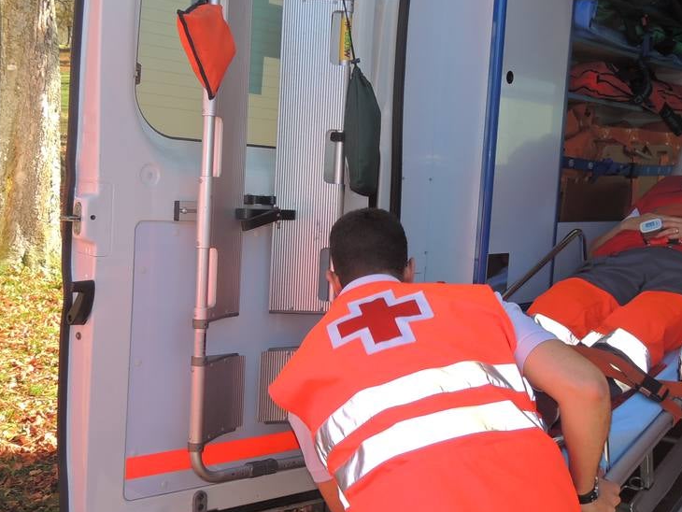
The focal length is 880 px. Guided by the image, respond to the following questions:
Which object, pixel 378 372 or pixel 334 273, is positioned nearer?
pixel 378 372

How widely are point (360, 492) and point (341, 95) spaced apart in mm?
1563

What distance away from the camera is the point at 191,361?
2.74 meters

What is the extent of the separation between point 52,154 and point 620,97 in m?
4.88

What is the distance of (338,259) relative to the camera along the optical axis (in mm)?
2092

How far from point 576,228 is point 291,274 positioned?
183 centimetres

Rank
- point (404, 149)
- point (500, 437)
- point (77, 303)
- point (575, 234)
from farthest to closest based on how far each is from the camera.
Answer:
1. point (575, 234)
2. point (404, 149)
3. point (77, 303)
4. point (500, 437)

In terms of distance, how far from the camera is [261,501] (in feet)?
9.67

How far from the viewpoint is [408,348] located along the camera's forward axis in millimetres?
1722

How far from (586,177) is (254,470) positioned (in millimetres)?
2614

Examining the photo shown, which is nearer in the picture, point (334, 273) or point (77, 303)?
point (334, 273)

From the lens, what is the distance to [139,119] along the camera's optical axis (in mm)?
2626

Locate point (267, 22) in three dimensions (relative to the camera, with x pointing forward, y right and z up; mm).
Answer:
(2936, -245, 778)

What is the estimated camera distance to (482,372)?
1.75 meters

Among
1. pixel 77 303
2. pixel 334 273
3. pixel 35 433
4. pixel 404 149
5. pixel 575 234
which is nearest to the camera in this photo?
pixel 334 273

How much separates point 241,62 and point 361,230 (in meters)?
0.95

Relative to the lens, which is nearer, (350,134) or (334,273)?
(334,273)

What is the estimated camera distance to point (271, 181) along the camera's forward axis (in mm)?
2978

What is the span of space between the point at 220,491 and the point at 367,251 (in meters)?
1.19

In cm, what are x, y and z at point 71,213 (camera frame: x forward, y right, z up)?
(255, -78, 12)

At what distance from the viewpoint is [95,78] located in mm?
2516

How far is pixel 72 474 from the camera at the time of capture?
2.60 metres

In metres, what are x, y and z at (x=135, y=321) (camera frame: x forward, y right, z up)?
(2.65, -0.62, -0.20)
